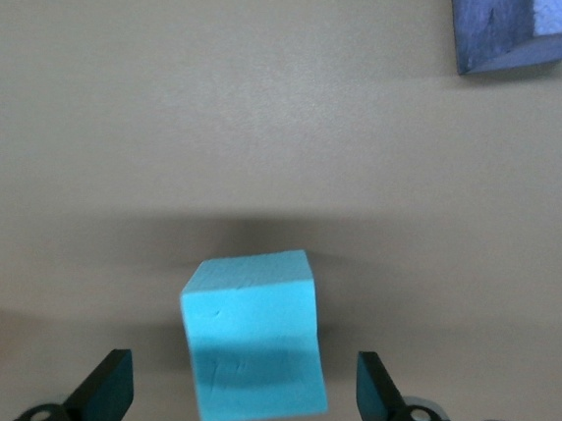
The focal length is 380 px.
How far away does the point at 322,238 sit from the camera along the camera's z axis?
0.22 meters

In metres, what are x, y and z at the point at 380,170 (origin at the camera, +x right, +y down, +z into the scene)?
(0.055, -0.022, 0.214)

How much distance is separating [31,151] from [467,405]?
29.5cm

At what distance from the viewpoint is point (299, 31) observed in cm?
20.3

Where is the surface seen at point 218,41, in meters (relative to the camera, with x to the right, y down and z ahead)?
(-0.033, -0.090, 0.202)

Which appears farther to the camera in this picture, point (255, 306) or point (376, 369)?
point (255, 306)

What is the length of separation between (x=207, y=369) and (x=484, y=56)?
19.3 centimetres

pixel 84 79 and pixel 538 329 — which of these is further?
pixel 538 329

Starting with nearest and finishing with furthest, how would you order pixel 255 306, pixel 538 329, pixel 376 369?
pixel 376 369, pixel 255 306, pixel 538 329

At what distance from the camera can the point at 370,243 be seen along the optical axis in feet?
0.72

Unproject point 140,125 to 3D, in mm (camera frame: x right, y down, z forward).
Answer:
(-76, -46, 205)

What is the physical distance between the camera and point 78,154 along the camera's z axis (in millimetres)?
205

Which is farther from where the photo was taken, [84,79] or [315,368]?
[84,79]

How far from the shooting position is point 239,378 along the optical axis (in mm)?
164

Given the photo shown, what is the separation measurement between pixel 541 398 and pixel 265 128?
9.25 inches

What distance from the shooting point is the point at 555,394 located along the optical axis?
0.23 m

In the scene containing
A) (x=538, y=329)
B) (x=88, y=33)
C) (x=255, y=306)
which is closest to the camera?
(x=255, y=306)

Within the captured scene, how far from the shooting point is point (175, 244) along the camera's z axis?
214 mm

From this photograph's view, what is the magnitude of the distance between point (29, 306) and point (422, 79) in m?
0.26

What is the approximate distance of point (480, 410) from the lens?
23.5 centimetres

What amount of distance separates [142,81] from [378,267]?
166 mm

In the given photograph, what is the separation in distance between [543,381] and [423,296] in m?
0.09

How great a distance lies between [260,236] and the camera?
0.22 meters
